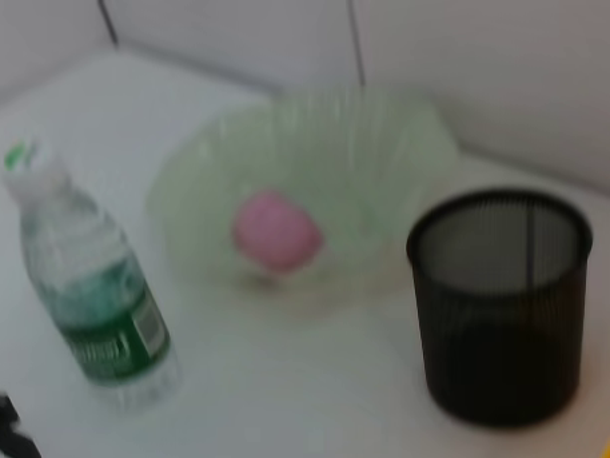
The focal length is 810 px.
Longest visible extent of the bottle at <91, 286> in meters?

Looks like 0.174 m.

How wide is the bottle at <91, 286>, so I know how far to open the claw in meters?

It measures about 0.059 m.

